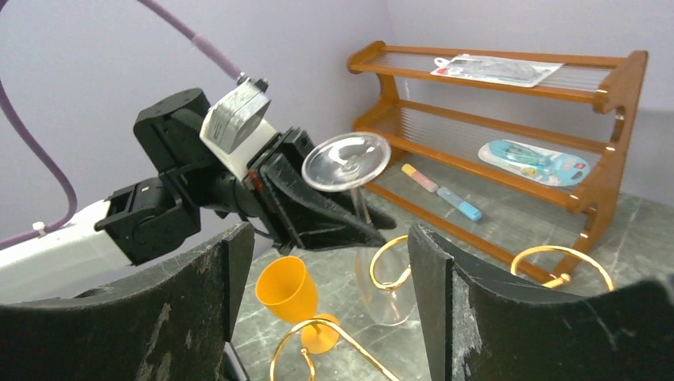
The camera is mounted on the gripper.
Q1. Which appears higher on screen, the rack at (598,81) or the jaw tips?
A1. the rack at (598,81)

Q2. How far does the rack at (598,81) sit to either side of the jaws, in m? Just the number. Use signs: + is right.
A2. +0.32

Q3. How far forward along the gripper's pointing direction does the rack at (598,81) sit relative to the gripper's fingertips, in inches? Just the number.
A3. 11

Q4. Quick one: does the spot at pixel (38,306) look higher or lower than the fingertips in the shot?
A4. lower

